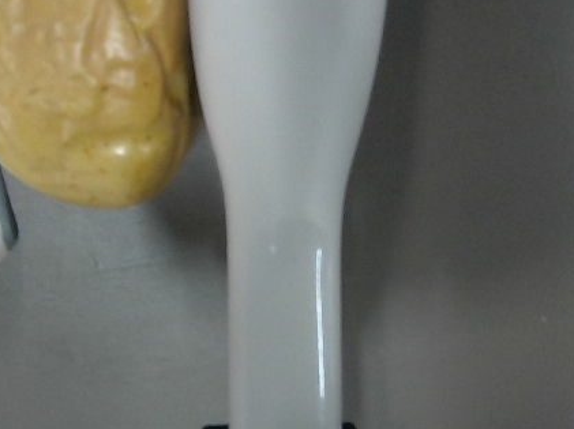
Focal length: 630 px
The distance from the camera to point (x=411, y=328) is 20 cm.
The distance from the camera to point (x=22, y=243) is 18 cm.
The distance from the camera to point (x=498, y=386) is 21 cm.
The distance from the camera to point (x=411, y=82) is 18 cm.
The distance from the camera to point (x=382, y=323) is 20 cm.
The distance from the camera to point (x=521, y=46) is 18 cm.
